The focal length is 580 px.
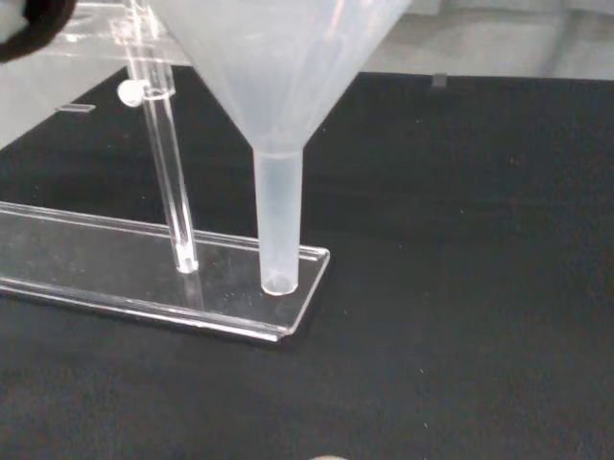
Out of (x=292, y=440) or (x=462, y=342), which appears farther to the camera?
(x=462, y=342)

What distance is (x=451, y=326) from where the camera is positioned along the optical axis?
0.379 meters

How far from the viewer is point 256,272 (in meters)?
0.424

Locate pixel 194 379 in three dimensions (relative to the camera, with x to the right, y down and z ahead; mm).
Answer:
(-68, 89, 348)

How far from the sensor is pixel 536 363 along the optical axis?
1.153 feet

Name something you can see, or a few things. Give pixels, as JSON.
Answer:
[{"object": "clear test tube rack", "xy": [163, 278]}, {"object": "spout", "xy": [278, 221]}]

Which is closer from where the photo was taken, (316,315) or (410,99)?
(316,315)

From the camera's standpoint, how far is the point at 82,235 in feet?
1.559

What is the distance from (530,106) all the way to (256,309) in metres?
0.444

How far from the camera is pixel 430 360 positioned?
1.167 ft

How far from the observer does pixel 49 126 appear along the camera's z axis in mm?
668

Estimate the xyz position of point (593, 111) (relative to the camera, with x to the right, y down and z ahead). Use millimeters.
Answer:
(314, -133, 655)

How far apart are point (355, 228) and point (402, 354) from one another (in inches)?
5.60

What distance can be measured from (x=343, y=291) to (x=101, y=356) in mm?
164

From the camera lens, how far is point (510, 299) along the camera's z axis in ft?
1.310

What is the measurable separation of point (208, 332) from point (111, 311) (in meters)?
0.071

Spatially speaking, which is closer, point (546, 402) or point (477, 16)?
point (546, 402)

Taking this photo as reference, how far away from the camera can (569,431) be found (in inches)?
12.25
